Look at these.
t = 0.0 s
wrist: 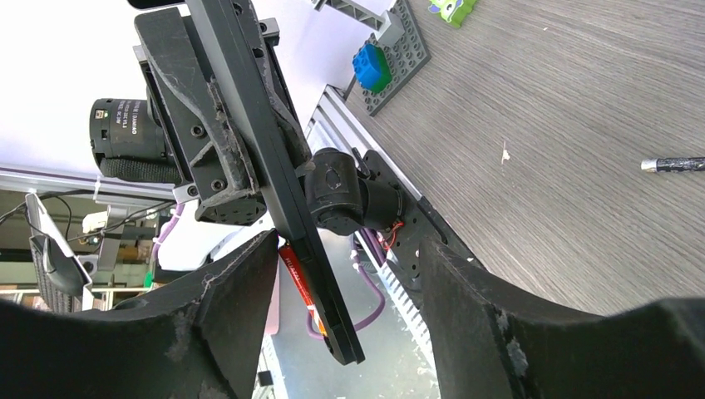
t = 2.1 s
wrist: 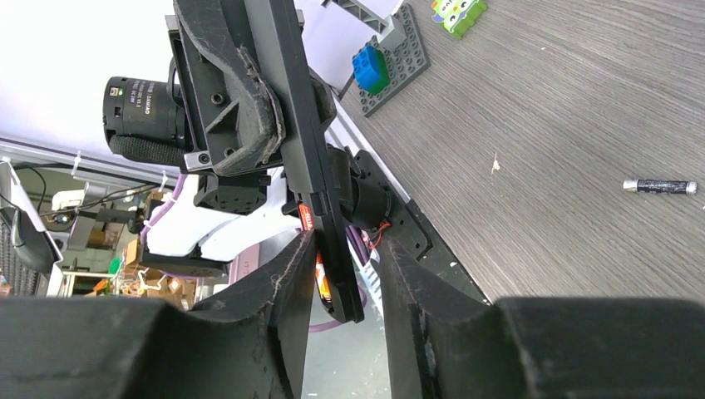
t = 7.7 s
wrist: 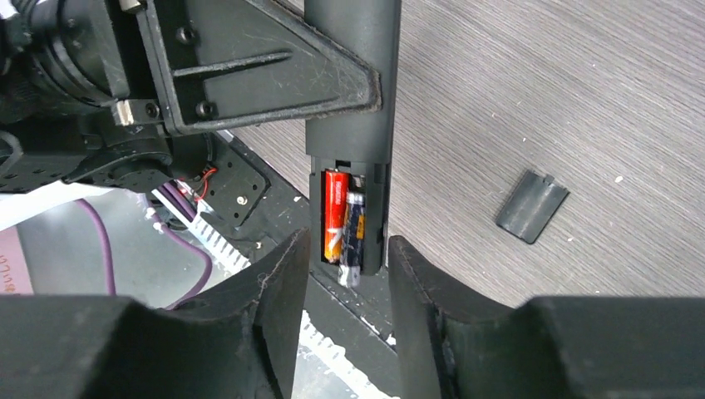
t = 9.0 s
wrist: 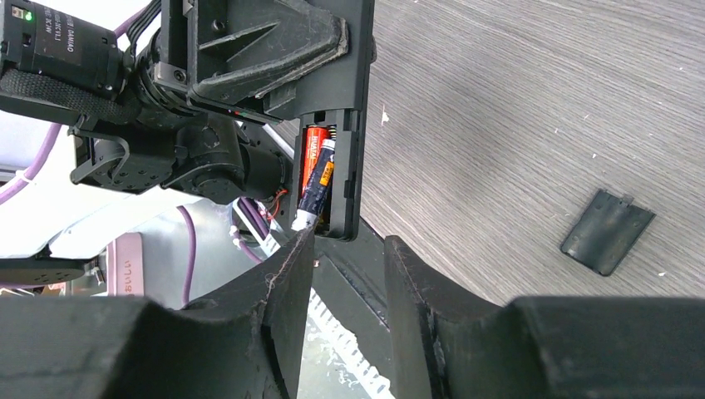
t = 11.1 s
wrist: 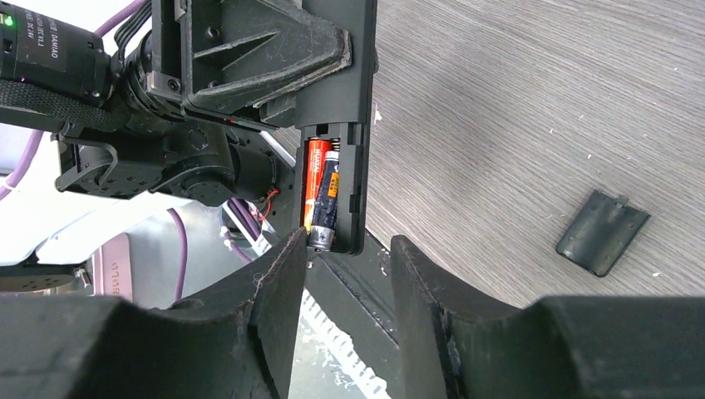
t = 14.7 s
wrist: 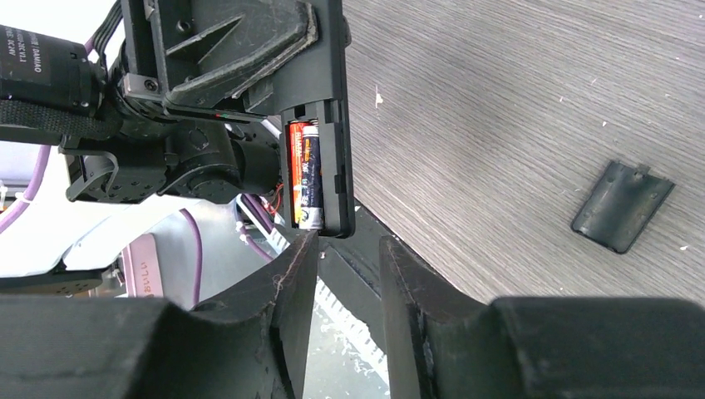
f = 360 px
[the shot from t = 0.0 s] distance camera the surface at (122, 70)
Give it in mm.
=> roughly 516mm
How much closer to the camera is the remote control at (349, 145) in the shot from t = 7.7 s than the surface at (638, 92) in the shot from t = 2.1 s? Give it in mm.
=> 145mm
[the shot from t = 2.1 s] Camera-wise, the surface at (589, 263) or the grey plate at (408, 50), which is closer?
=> the surface at (589, 263)
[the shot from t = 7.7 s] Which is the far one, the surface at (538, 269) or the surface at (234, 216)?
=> the surface at (234, 216)
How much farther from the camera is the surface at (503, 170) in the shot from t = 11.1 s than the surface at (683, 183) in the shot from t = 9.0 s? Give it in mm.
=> 65mm
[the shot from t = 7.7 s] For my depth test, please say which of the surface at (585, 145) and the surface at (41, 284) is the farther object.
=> the surface at (41, 284)
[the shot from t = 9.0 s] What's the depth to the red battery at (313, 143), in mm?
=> roughly 162mm
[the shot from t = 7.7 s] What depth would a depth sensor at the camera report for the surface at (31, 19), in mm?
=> roughly 167mm
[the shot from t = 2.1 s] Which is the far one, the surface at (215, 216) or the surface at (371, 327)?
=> the surface at (371, 327)
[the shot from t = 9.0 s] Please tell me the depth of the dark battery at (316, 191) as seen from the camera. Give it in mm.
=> roughly 156mm
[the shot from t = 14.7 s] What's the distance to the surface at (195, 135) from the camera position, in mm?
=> roughly 335mm
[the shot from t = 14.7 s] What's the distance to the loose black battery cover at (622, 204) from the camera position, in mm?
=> roughly 245mm
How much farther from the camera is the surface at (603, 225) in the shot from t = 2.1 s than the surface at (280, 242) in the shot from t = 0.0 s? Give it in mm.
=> 156mm
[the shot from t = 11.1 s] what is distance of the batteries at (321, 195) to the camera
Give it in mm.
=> roughly 154mm
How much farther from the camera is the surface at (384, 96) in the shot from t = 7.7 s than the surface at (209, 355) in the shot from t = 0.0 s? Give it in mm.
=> 62mm
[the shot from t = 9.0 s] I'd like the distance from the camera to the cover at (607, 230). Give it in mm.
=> roughly 263mm
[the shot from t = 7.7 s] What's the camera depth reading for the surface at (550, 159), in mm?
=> roughly 310mm
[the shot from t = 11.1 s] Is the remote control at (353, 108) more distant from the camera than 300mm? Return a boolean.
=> false
